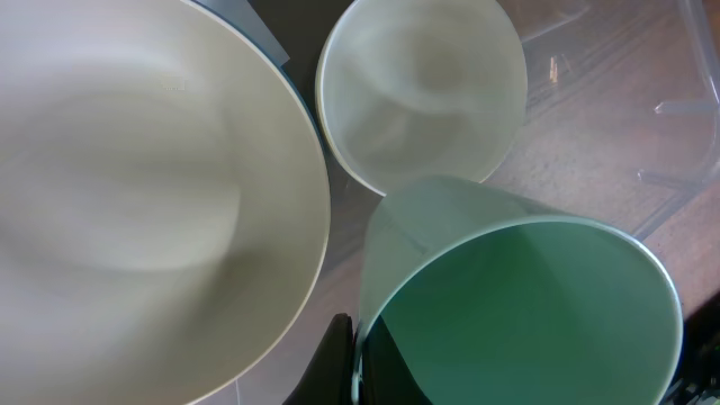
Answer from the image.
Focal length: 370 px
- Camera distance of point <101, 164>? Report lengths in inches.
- Approx. 7.7 inches
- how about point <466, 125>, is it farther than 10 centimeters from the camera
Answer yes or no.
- Yes
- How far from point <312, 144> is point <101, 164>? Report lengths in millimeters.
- Approx. 117 millimeters
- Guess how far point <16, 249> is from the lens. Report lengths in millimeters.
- Approx. 188 millimeters
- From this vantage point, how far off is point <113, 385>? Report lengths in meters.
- Approx. 0.180 meters
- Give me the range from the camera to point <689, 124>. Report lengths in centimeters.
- Approx. 34.0 centimeters
